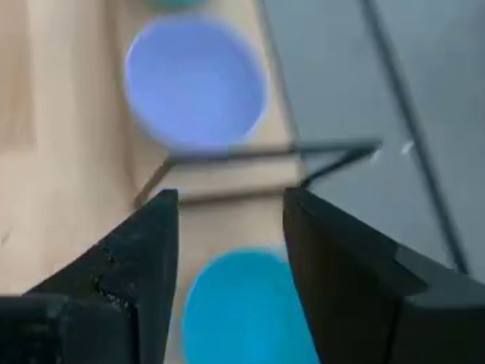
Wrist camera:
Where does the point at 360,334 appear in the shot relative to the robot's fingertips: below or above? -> below
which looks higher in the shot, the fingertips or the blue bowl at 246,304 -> the fingertips
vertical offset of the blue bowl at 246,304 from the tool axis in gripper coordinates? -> down by 26.9 cm
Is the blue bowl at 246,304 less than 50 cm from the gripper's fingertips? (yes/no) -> yes
